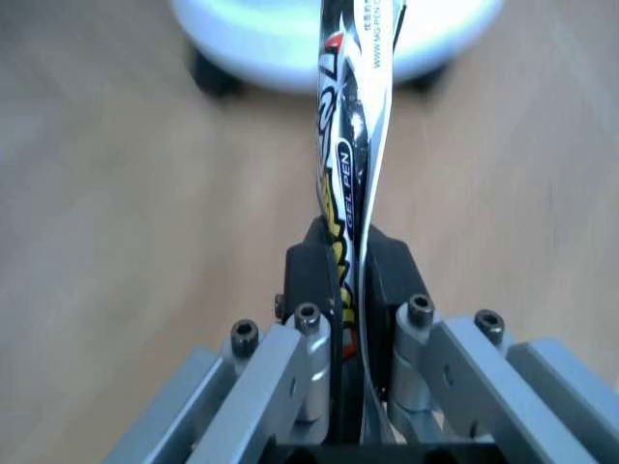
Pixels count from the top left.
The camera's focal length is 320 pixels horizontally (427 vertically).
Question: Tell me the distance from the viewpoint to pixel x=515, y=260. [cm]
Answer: 28.3 centimeters

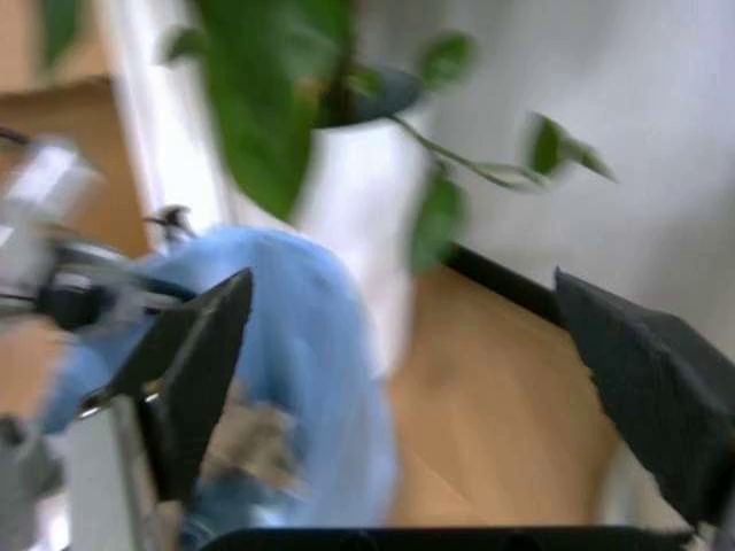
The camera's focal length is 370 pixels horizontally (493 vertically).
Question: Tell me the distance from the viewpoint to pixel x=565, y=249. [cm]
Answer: 83.3 centimeters

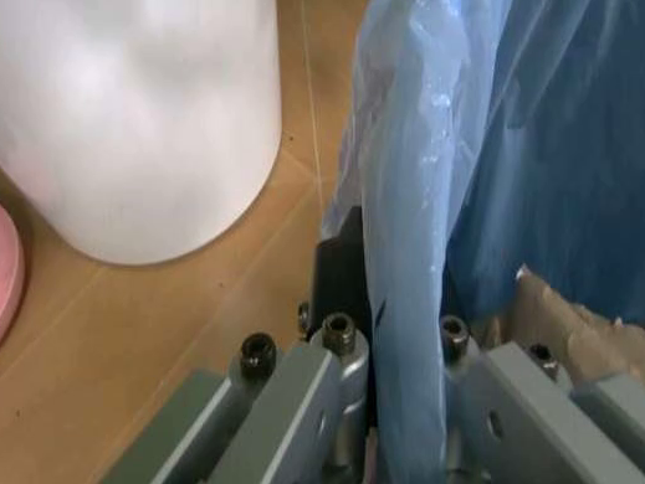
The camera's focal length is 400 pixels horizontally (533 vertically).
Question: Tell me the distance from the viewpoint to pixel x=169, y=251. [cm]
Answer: 49.2 centimeters

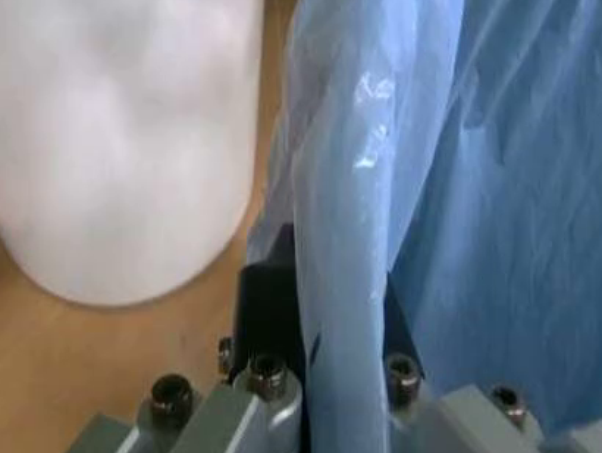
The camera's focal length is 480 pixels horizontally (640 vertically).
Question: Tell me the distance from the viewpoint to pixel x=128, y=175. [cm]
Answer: 42.7 centimeters

